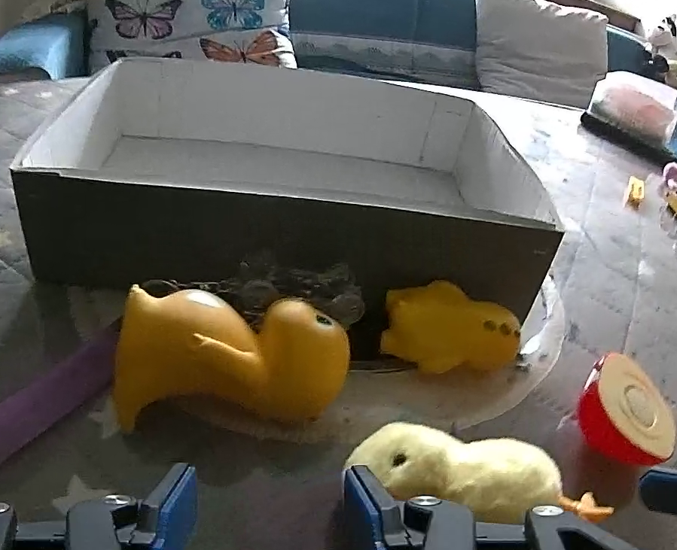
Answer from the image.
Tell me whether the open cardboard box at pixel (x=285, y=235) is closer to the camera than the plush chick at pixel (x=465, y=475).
no

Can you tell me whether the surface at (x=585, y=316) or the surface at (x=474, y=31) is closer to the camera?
the surface at (x=585, y=316)

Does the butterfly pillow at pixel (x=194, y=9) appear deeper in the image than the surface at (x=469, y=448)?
yes

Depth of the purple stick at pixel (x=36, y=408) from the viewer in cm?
20.0 centimetres

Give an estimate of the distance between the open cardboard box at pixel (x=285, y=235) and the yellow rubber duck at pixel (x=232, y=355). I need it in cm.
8.1 centimetres

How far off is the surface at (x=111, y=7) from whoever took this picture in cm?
142.9 centimetres

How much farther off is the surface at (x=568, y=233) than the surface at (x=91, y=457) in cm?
22.5 centimetres

